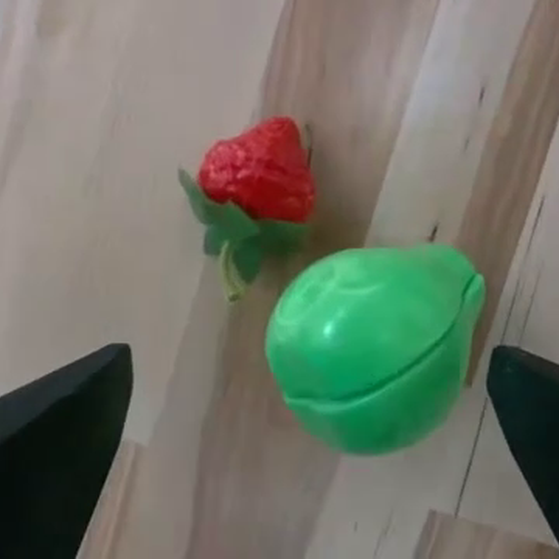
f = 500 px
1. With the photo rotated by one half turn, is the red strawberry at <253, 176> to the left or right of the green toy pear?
right
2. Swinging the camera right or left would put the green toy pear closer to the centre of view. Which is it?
right
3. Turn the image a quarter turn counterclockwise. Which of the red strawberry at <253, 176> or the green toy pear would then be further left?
the red strawberry
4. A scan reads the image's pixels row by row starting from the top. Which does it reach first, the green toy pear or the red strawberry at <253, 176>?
the red strawberry
